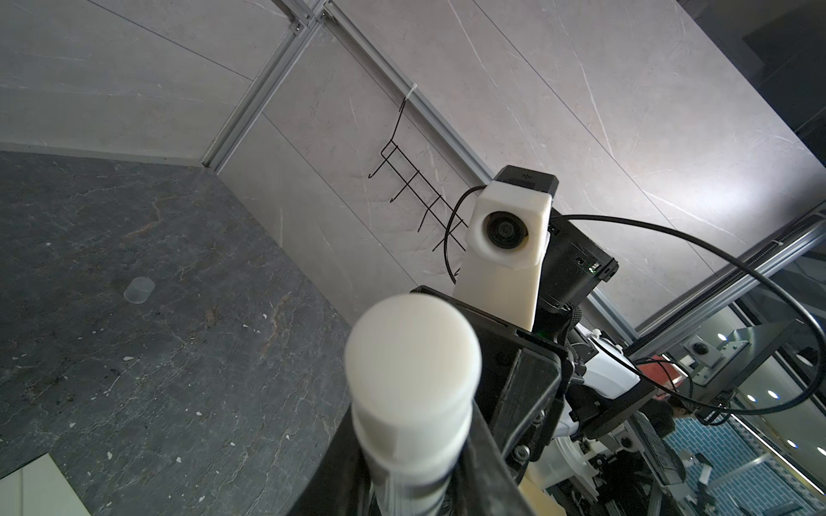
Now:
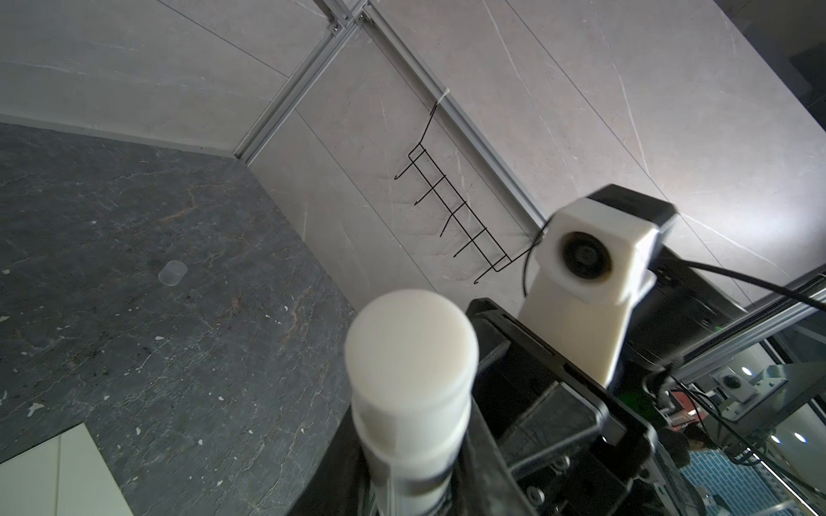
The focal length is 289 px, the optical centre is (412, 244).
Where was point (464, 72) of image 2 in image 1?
[431, 67]
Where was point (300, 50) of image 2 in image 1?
[262, 52]
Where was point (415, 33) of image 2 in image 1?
[379, 29]
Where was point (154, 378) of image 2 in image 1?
[125, 400]
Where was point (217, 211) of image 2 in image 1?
[185, 223]
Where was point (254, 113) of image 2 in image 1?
[220, 119]
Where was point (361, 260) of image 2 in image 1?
[341, 261]
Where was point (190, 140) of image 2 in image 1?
[152, 151]
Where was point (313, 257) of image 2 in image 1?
[292, 262]
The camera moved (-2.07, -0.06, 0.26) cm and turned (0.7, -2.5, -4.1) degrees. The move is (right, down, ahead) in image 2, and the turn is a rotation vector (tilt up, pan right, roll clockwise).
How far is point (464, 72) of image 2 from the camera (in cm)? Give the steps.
Match in image 1: (431, 67)
Lens distortion: small, but non-square pixels can throw off triangulation
Estimated depth ≈ 64.6 cm
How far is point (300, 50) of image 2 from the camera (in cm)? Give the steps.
Match in image 1: (262, 52)
Lens distortion: small, but non-square pixels can throw off triangulation
Estimated depth ≈ 66.8 cm
